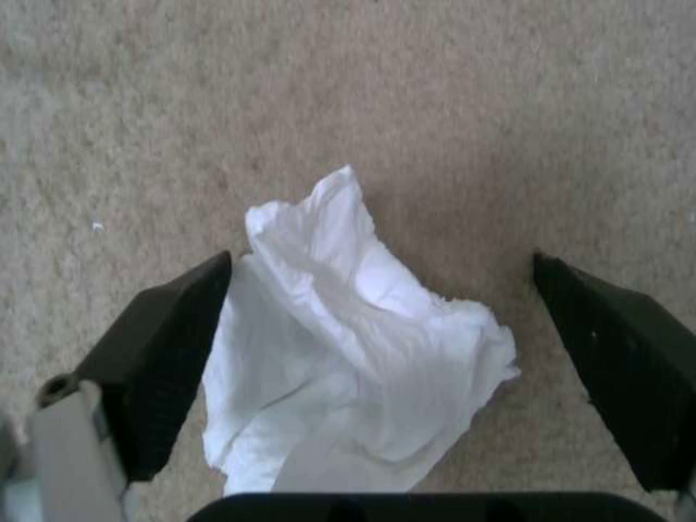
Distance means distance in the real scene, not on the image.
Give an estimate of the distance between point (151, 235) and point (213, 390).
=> 0.052 meters
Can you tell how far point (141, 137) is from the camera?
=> 0.131 meters
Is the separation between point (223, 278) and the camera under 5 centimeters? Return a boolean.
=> False
